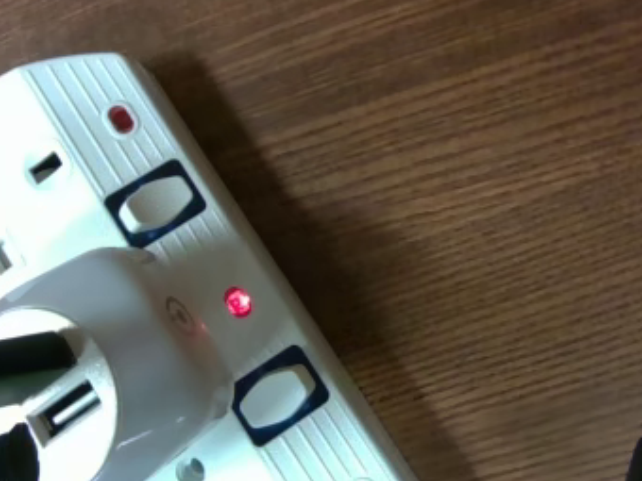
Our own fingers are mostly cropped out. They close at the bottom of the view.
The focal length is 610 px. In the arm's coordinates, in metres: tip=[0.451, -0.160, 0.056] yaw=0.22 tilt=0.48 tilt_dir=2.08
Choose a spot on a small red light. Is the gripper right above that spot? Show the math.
Small red light: pixel (238, 302)
Going straight down, the gripper lands at: (369, 384)
Error right in the picture ≈ -0.030 m
Error up in the picture ≈ 0.021 m
Picture right, in the arm's axes = (cos(yaw), sin(yaw)) = (cos(0.22), sin(0.22)) = (0.976, 0.218)
Picture up, in the arm's axes = (-sin(yaw), cos(yaw)) = (-0.218, 0.976)
Move = error right * picture right + error up * picture up = -0.030 * (0.976, 0.218) + 0.021 * (-0.218, 0.976) = (-0.034, 0.014) m
New position = tip + move = (0.451, -0.160) + (-0.034, 0.014) = (0.417, -0.146) m
Distance to move = sqrt((-0.034)^2 + 0.014^2) = 0.037 m
Lined up (within 0.02 m)? 0.037 >= 0.02, so no
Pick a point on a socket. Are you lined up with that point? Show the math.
Socket: pixel (299, 468)
Going straight down, the gripper lands at: (369, 384)
Error right in the picture ≈ -0.014 m
Error up in the picture ≈ -0.016 m
Picture right, in the arm's axes = (cos(yaw), sin(yaw)) = (cos(0.22), sin(0.22)) = (0.976, 0.218)
Picture up, in the arm's axes = (-sin(yaw), cos(yaw)) = (-0.218, 0.976)
Move = error right * picture right + error up * picture up = -0.014 * (0.976, 0.218) + (-0.016) * (-0.218, 0.976) = (-0.010, -0.019) m
New position = tip + move = (0.451, -0.160) + (-0.010, -0.019) = (0.441, -0.179) m
Distance to move = sqrt((-0.010)^2 + (-0.019)^2) = 0.021 m
Lined up (within 0.02 m)? 0.021 >= 0.02, so no
